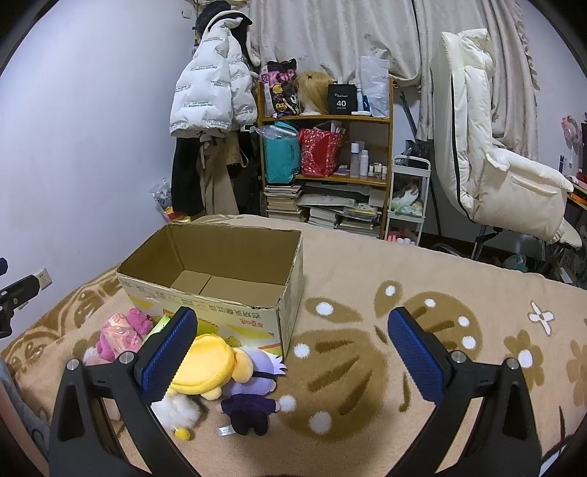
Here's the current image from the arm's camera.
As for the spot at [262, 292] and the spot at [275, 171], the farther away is the spot at [275, 171].
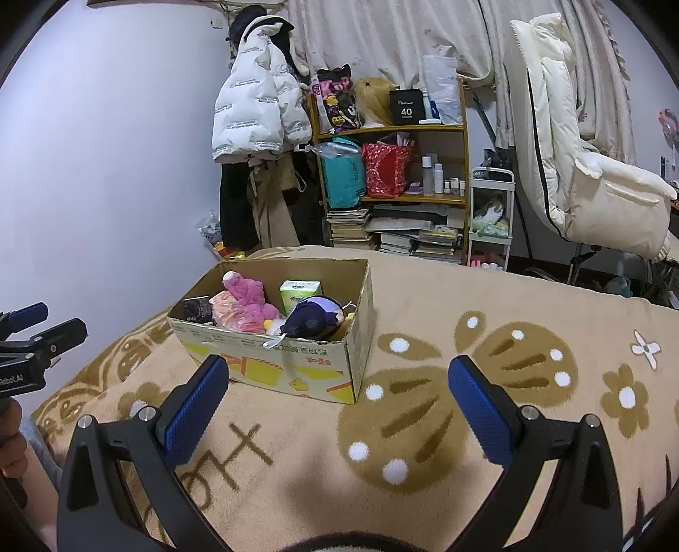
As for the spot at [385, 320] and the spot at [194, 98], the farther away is the spot at [194, 98].
